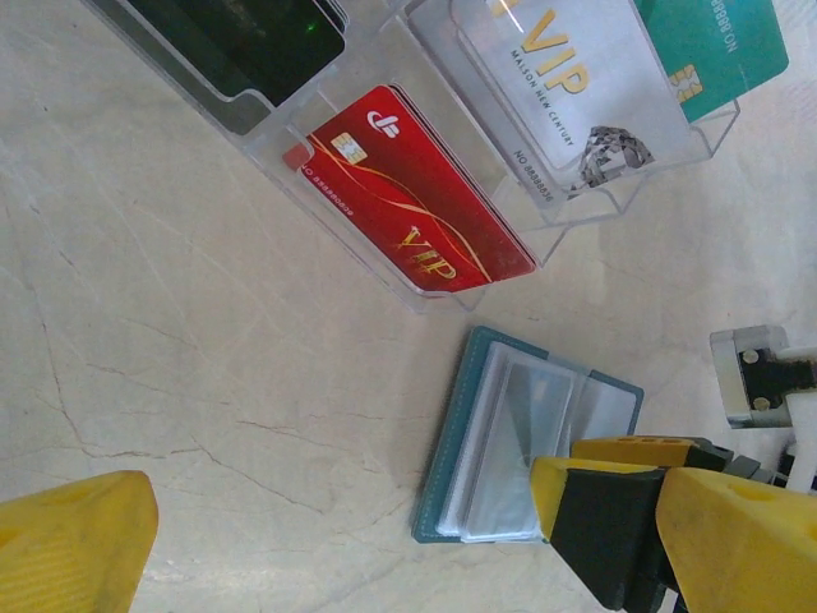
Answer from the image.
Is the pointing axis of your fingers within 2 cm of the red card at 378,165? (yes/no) No
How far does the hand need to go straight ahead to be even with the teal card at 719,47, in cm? 10.7
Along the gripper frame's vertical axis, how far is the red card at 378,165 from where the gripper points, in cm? up 4.2
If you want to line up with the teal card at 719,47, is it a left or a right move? right
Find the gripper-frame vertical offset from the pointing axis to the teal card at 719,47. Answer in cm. up 7.7
